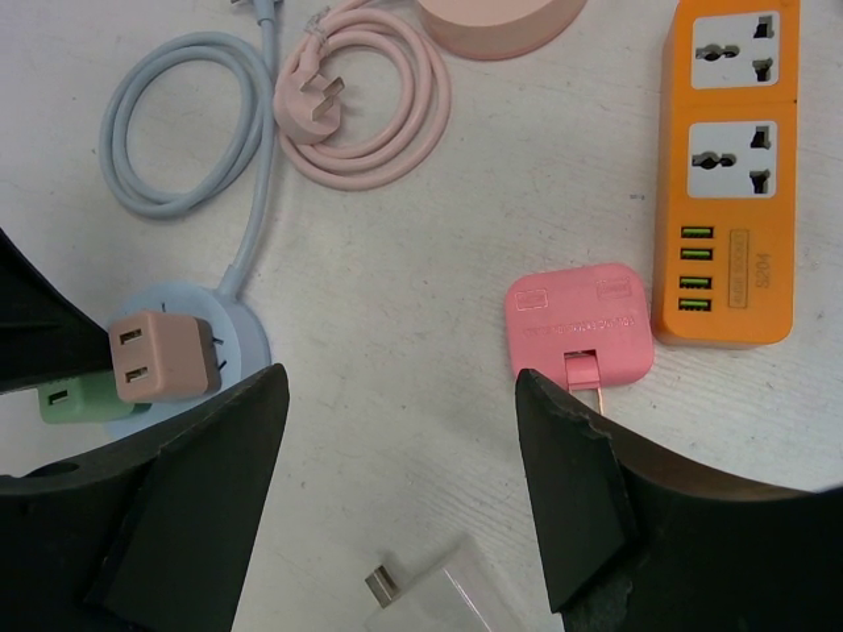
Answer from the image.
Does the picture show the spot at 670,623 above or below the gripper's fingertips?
In the picture, the spot at 670,623 is below the gripper's fingertips.
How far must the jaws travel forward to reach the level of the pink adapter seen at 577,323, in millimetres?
Around 71 mm forward.
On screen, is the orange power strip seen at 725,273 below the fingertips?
Nope.
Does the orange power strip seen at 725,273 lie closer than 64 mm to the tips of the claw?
nope
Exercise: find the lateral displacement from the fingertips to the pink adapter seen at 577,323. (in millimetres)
78 mm right, approximately.
